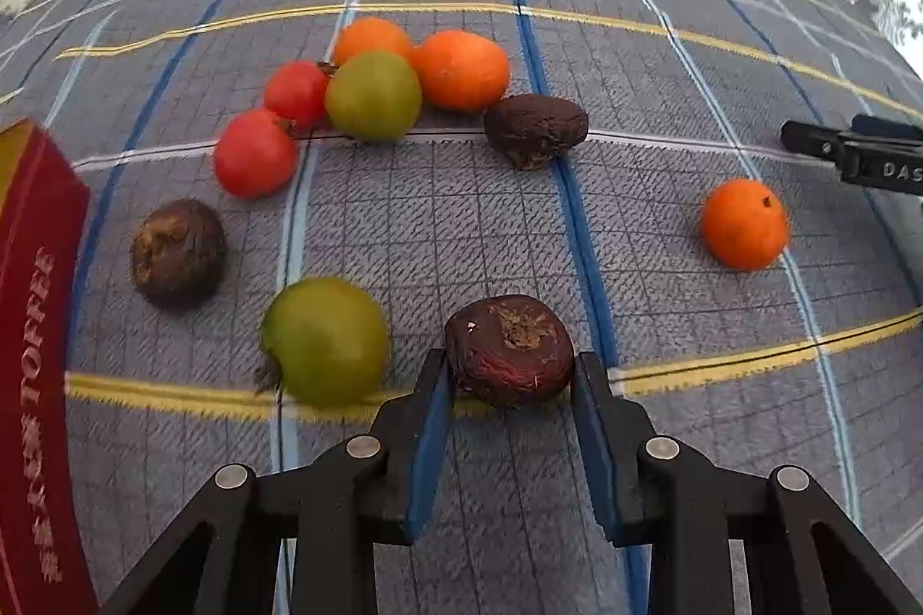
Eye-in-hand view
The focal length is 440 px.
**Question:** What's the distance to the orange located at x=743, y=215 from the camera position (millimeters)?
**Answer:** About 157 millimeters

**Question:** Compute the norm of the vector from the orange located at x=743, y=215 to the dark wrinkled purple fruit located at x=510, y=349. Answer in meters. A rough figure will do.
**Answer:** About 0.11 meters

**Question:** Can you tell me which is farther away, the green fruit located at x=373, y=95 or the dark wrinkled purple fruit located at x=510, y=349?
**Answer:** The green fruit

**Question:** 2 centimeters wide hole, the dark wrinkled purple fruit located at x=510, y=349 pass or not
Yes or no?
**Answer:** No

